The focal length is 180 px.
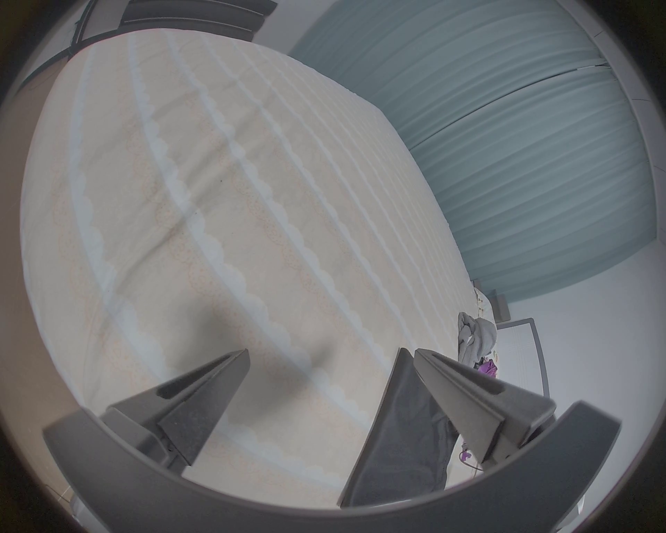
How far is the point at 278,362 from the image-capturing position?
129 millimetres

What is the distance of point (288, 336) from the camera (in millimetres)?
143

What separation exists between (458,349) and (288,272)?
601mm

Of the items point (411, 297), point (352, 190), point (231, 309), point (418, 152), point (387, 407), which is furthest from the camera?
point (418, 152)

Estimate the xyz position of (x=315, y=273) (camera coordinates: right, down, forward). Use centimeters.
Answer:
(-1.8, 0.7, 18.4)

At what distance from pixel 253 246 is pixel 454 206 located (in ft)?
5.206

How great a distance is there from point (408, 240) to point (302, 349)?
34.3 cm

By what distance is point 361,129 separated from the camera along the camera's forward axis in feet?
1.486

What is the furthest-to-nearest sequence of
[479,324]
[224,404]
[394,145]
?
1. [394,145]
2. [479,324]
3. [224,404]

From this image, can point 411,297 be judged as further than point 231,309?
Yes

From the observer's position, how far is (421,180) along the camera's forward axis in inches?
34.09

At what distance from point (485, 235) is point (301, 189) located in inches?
64.82

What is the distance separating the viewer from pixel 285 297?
0.153 metres

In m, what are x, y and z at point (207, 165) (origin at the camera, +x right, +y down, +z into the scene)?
(-0.114, -0.093, 0.131)

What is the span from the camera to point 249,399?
0.104m

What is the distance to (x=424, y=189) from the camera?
31.75 inches

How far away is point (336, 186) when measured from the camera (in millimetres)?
258

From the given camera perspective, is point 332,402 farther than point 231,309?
Yes

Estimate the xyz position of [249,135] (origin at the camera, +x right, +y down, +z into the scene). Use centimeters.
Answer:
(-9.7, -15.5, 17.2)

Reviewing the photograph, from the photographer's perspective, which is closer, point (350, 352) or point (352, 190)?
point (350, 352)

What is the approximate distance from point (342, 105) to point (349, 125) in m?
0.129

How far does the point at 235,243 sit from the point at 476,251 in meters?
1.774

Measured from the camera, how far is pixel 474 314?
0.864 meters
